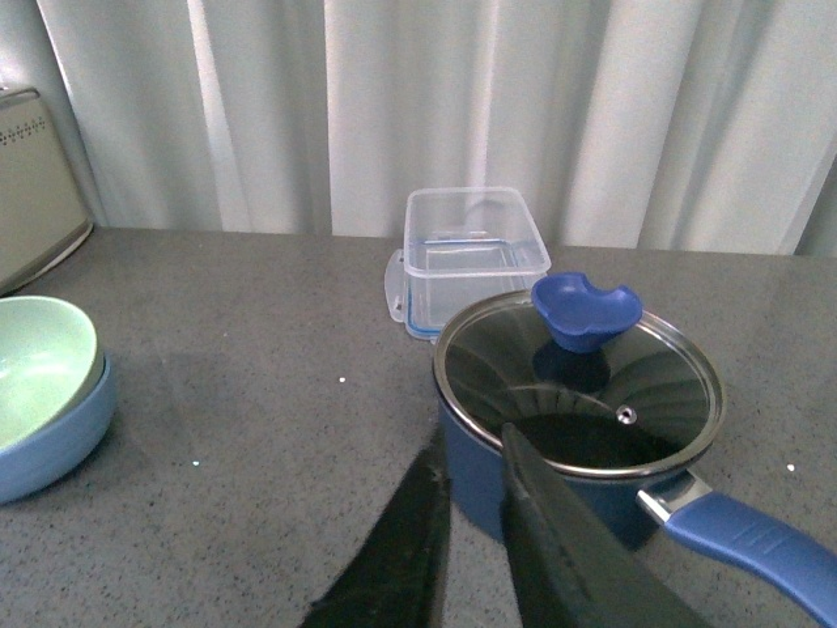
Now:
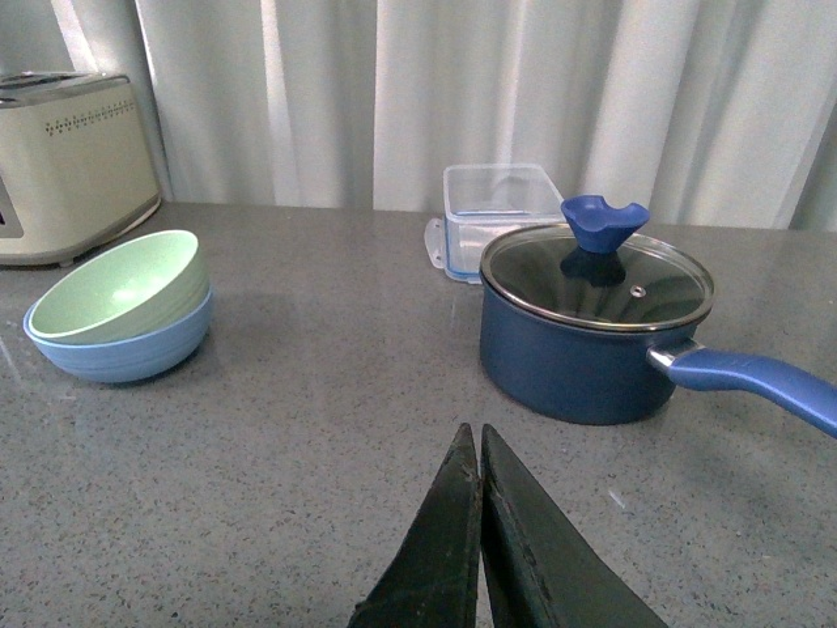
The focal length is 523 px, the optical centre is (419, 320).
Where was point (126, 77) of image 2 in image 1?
[35, 91]
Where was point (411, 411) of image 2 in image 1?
[348, 544]
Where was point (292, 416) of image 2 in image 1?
[201, 555]
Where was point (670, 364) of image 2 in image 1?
[664, 518]
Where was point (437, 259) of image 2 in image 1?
[397, 310]
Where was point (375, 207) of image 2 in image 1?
[335, 232]
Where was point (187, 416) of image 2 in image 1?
[69, 559]
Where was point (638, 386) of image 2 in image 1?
[626, 527]
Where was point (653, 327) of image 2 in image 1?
[645, 471]
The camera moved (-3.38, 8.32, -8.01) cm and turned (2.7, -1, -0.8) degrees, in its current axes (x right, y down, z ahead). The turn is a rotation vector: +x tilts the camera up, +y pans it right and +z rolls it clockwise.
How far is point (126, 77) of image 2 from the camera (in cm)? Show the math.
In image 1: (35, 91)
Lens distortion: small
Without the rotation = (35, 91) rotated by (-2.7, 1, 0.8) degrees = (59, 117)
Disparity in x = 59 − 126 = -67 px
Pixels from centre = 59 − 419 = -360 px
Depth = (focal length × move right − pixels from centre × move ahead) / disparity = (523 × (-3.38) − (-360) × (-8.01)) / (-67) = (-1767.74 − 2883.6) / (-67) = -4651.34 / (-67) = 69.4 cm
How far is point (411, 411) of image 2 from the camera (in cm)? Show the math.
In image 1: (348, 544)
Lens distortion: small
Without the rotation = (348, 544) rotated by (-2.7, 1, 0.8) degrees = (352, 572)
Disparity in y = 572 − 411 = 161 px
Pixels from centre = 572 − 320 = 252 px
Depth = (focal length × move down − pixels from centre × move ahead) / disparity = (523 × 8.32 − 252 × (-8.01)) / 161 = (4351.36 − (-2018.52)) / 161 = 6369.88 / 161 = 39.6 cm
